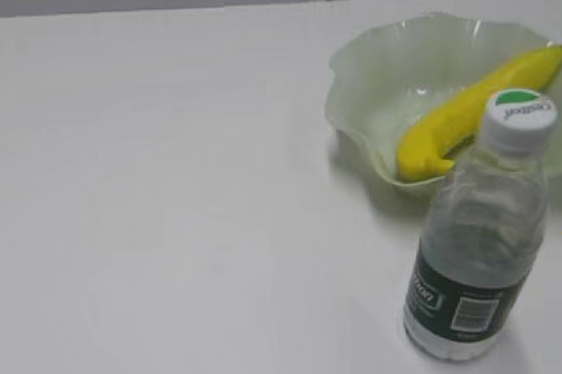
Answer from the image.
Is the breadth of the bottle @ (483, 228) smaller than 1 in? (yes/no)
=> no
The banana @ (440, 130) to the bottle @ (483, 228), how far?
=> 7.1 in
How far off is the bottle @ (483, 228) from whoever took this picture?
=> 12.4 in
